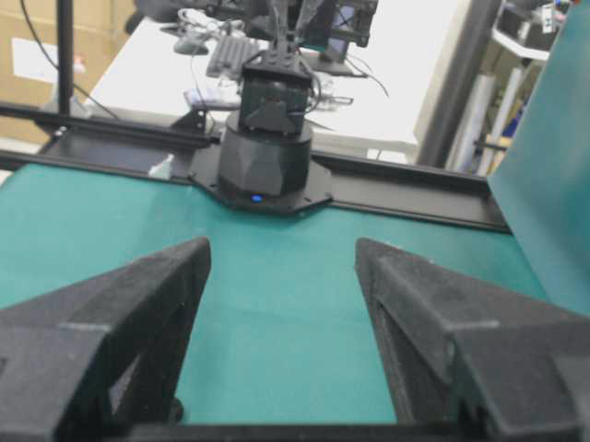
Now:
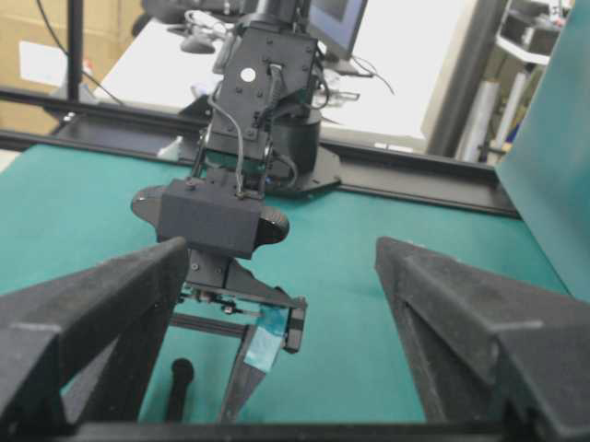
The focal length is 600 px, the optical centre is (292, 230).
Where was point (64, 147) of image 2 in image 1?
[57, 167]
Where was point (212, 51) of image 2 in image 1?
[205, 52]
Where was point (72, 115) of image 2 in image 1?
[63, 129]
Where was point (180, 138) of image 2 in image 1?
[171, 156]
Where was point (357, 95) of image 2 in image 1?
[350, 99]
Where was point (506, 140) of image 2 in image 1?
[502, 134]
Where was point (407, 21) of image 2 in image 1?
[403, 15]
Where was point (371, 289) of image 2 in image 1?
[361, 315]
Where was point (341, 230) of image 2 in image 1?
[332, 251]
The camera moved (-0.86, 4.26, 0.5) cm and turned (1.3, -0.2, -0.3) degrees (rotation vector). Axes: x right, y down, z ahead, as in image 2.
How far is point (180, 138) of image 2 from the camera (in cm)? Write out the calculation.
Same point in image 1: (171, 156)
Lens distortion: small
With the camera's turn undone = (171, 156) rotated by (-1.3, 0.2, 0.3) degrees = (174, 169)
Shift in y = 169 - 138 = 31 px
Pixels from centre = 169 - 230 = -61 px
Depth = (focal length · move down - pixels from centre · move ahead) / shift = (600 · 4.26 - (-61) · 0.5) / 31 = (2556 - (-30.5)) / 31 = 2586.5 / 31 = 83.4 cm
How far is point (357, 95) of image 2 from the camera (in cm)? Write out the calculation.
Same point in image 1: (350, 99)
Lens distortion: small
With the camera's turn undone = (350, 99) rotated by (-1.3, 0.2, 0.3) degrees = (352, 113)
Shift in y = 113 - 95 = 18 px
Pixels from centre = 113 - 230 = -117 px
Depth = (focal length · move down - pixels from centre · move ahead) / shift = (600 · 4.26 - (-117) · 0.5) / 18 = (2556 - (-58.5)) / 18 = 2614.5 / 18 = 145.2 cm
